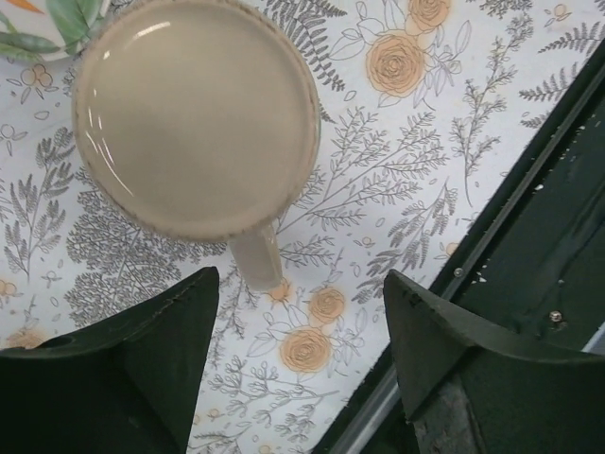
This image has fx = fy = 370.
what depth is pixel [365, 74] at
0.243 meters
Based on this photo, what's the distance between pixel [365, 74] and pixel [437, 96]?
0.052 meters
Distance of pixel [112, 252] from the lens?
0.255 meters
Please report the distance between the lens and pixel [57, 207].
0.245 meters
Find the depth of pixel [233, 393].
0.289 meters
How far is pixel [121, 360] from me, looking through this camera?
0.071 meters
